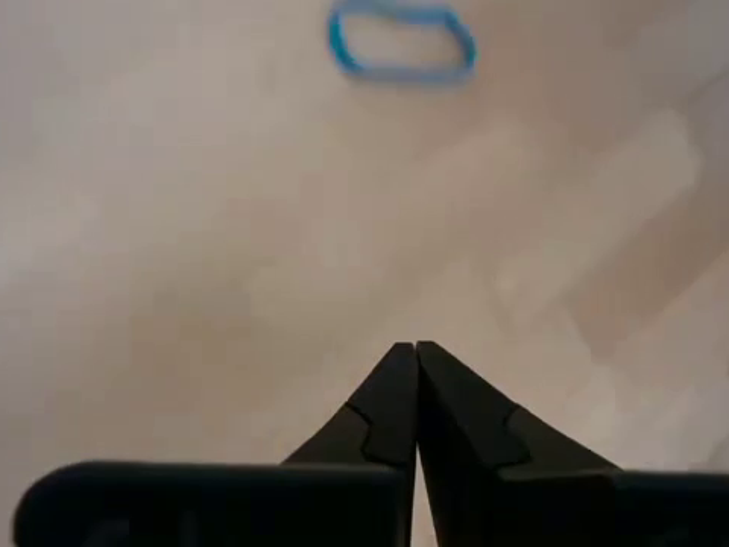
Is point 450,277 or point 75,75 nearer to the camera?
point 75,75

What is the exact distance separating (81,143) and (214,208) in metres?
0.054

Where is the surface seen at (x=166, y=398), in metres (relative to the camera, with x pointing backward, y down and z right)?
(-0.191, 0.050, -0.078)

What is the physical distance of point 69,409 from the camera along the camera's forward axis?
0.586 ft

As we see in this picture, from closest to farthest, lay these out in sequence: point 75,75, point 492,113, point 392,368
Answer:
point 392,368 < point 75,75 < point 492,113

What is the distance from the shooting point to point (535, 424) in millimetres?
69

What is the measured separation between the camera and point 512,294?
25.1cm

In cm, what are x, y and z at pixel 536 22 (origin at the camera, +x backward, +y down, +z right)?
(-26.1, -13.3, 9.1)

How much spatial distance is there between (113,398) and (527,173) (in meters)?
0.218

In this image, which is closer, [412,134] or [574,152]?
[412,134]

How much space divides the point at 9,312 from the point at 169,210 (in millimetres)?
67

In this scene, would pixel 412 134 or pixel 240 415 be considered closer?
pixel 240 415

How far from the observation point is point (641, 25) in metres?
0.289

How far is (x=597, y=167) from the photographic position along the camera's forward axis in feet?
0.899

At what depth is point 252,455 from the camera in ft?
0.665

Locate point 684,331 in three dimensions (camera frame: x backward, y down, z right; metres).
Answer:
(-0.295, 0.035, 0.190)

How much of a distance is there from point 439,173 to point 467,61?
6.0 cm

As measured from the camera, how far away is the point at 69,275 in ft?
0.590

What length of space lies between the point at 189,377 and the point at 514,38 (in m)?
0.228

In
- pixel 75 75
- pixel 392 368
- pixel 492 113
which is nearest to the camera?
pixel 392 368

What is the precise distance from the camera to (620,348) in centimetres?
27.7

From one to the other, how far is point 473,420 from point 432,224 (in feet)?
0.568

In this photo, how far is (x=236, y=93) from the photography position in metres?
0.204
